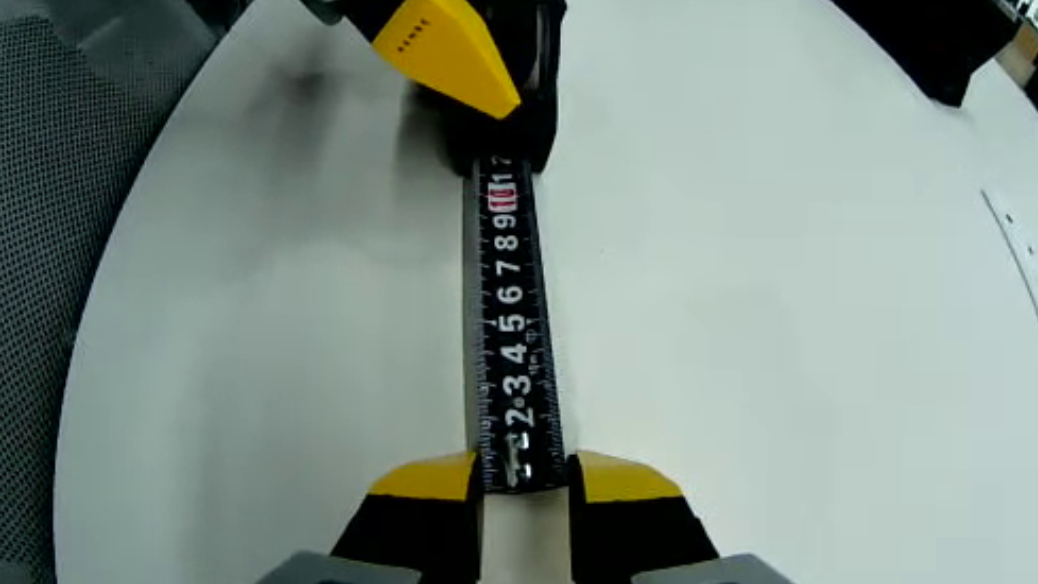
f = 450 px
Checking: how far is the tape measure from my camera right now?
=> Approx. 11.6 cm
Tell me how wide the tape measure is.
=> Approx. 2.4 cm
